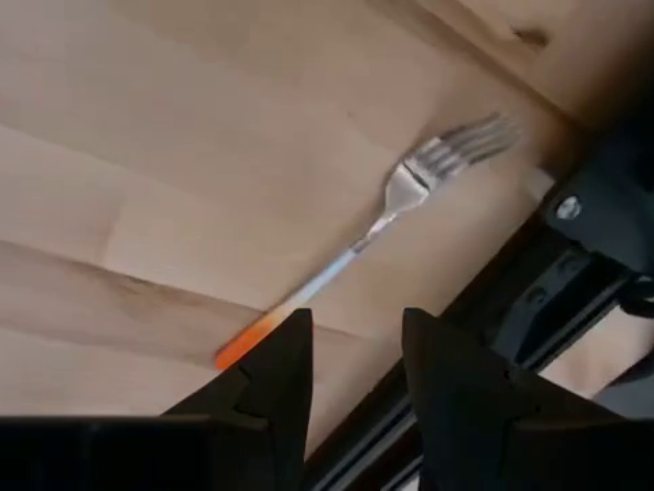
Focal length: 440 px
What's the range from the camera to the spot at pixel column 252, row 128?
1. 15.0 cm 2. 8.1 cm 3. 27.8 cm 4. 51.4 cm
1.
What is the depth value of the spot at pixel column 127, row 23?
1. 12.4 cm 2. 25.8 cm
1.
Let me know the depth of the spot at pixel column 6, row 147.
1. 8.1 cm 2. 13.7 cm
2.
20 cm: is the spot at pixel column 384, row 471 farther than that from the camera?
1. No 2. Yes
2.
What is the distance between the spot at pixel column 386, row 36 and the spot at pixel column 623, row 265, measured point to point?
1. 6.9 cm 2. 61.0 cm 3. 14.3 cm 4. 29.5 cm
3.
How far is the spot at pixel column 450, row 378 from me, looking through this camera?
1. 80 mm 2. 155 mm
1.
